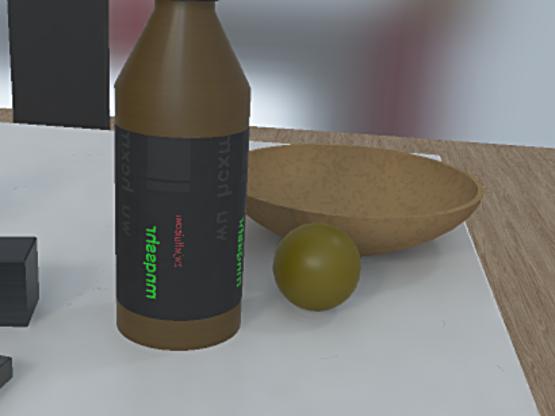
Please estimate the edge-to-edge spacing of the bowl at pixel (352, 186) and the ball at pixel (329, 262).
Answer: 1 centimeter
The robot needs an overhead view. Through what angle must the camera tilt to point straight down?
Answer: 72°
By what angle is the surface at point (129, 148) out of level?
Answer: 90°
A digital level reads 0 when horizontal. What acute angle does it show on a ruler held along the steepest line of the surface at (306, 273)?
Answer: 77°
